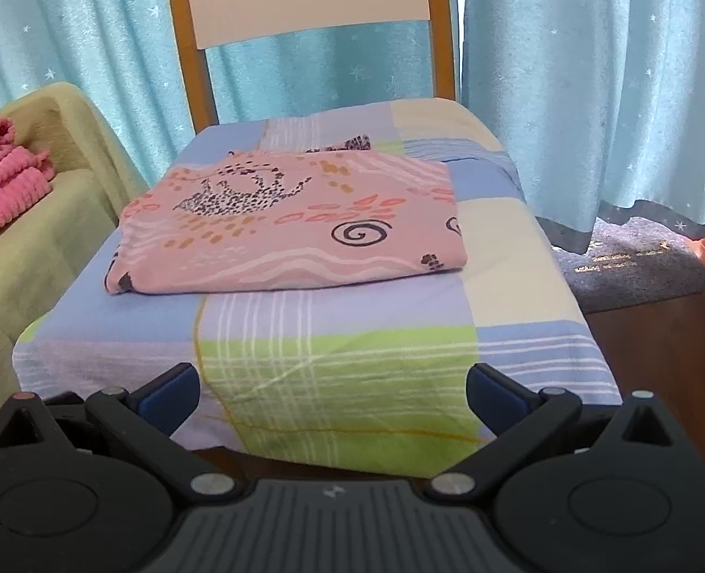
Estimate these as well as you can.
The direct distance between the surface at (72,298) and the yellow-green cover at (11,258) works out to 10.0 inches.
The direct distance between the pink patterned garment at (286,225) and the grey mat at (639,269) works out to 38.9 inches.
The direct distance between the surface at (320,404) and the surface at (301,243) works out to 4.5 inches.
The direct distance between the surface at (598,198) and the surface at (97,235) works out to 41.9 inches.
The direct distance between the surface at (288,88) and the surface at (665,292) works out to 40.0 inches.
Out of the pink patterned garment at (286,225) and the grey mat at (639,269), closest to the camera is the pink patterned garment.
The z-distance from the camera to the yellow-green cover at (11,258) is 17.0 inches.
